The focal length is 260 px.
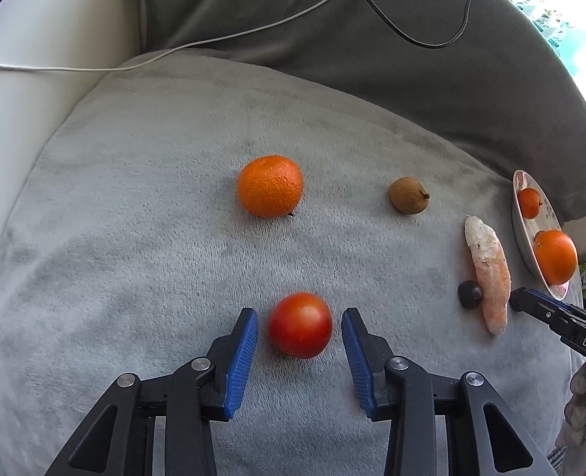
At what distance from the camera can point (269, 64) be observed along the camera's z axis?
229 millimetres

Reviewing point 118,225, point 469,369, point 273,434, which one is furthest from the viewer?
point 469,369

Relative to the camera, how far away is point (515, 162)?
264mm

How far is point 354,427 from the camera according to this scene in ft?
0.374

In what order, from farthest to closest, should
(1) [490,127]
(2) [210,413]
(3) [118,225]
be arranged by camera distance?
(1) [490,127], (3) [118,225], (2) [210,413]

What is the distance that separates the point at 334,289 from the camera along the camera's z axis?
147 mm

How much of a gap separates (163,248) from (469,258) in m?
0.233

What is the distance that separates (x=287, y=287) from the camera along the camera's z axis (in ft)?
0.460

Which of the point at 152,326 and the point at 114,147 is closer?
the point at 152,326

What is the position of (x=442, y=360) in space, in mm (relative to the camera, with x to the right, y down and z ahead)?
(106, 86, 145)

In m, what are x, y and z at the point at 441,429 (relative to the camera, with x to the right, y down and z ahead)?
(0.105, 0.135, 0.122)

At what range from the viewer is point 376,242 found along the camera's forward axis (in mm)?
166

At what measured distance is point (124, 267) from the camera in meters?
0.119

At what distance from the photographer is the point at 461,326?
6.27 inches

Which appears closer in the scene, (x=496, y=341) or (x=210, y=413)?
(x=210, y=413)

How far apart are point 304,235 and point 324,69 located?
199 mm

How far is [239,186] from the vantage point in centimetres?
13.6

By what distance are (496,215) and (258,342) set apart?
278 millimetres

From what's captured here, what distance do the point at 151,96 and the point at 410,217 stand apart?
0.230 meters

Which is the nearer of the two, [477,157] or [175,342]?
[175,342]

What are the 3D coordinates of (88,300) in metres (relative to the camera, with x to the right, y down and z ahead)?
(-0.112, 0.032, 0.106)

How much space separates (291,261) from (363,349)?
0.076m

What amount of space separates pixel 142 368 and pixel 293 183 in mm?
126
